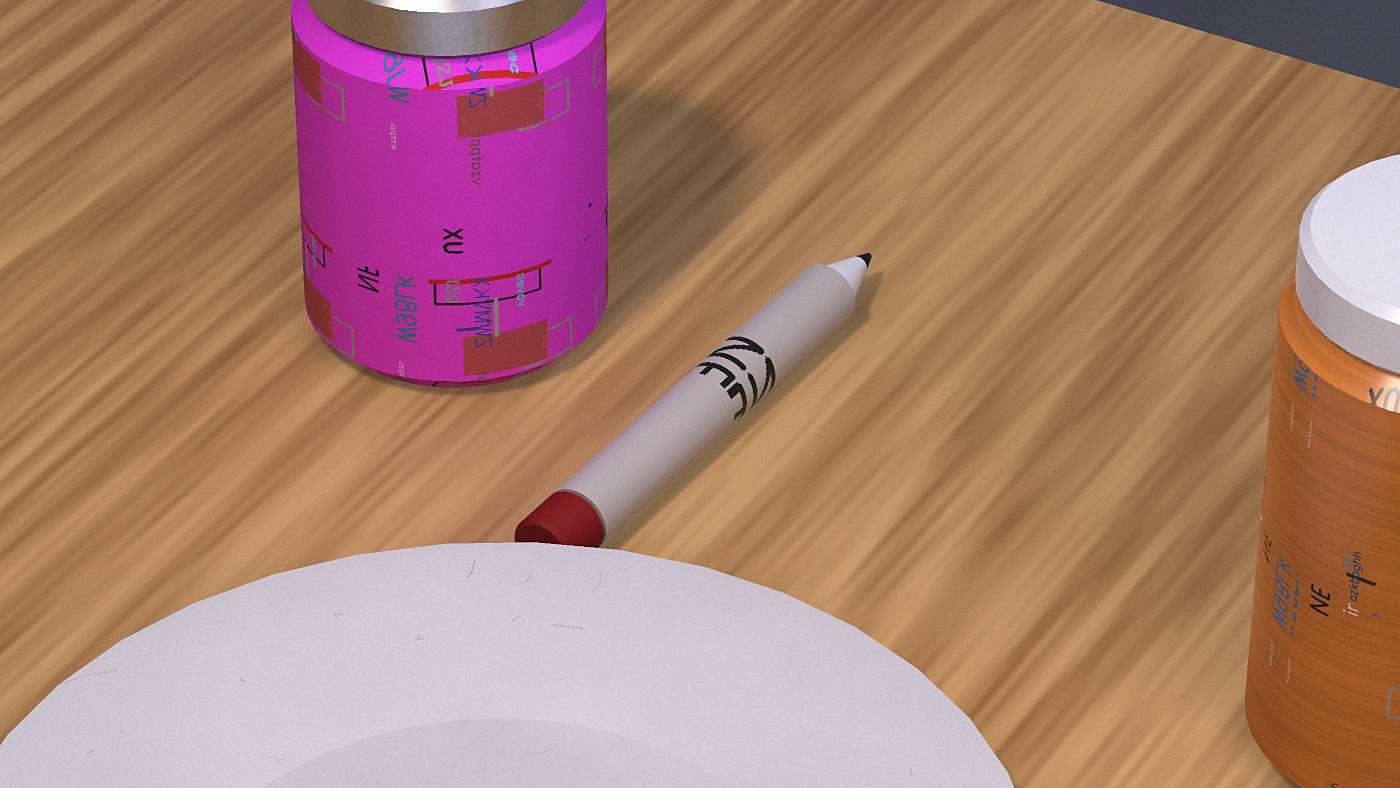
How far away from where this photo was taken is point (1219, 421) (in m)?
1.156

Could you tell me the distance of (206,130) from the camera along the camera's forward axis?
4.111 ft

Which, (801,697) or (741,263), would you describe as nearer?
(801,697)

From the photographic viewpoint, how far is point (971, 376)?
117.0 centimetres

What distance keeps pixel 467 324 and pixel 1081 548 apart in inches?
5.80

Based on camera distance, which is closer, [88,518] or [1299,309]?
[1299,309]

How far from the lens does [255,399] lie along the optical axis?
1.161 meters

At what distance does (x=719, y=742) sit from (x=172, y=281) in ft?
0.716

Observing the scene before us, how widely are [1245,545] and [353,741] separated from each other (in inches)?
8.04

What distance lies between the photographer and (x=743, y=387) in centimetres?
114.6

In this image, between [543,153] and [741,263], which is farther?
[741,263]

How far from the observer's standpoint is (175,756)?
104.2 centimetres

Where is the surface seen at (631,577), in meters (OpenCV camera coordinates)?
(-0.014, 0.039, 1.084)

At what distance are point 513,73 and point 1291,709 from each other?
223 millimetres

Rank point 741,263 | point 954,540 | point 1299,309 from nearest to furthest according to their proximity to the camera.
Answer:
1. point 1299,309
2. point 954,540
3. point 741,263

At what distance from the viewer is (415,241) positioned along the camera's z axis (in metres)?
1.136

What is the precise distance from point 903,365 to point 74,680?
22.2 centimetres

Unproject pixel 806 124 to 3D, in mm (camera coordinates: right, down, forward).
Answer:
(26, -66, 1257)

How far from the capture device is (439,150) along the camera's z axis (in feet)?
3.677

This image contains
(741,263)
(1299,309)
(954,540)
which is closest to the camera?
(1299,309)

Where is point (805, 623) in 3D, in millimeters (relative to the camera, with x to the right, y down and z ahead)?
(22, 48, 1071)

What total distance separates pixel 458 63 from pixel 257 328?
0.104m

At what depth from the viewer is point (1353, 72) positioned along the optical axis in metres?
2.851
